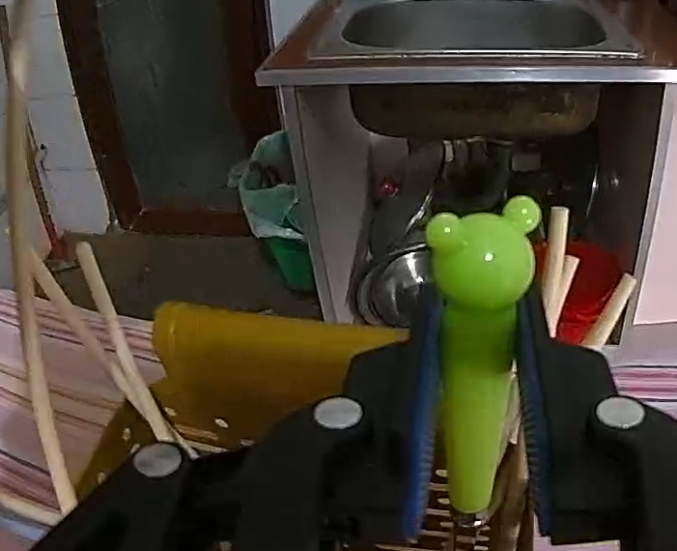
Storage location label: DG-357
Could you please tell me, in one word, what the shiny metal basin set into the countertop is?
Sink
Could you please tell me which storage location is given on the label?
DG-357
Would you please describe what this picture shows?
A black gripper holds a green utensil with a bear-shaped head above a yellow holder containing wooden sticks, with a sink and its open cabinet in the background.
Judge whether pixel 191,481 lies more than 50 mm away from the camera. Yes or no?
Yes.
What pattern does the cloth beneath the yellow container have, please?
The cloth has a pattern of stripes.
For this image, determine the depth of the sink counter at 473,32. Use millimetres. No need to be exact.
891
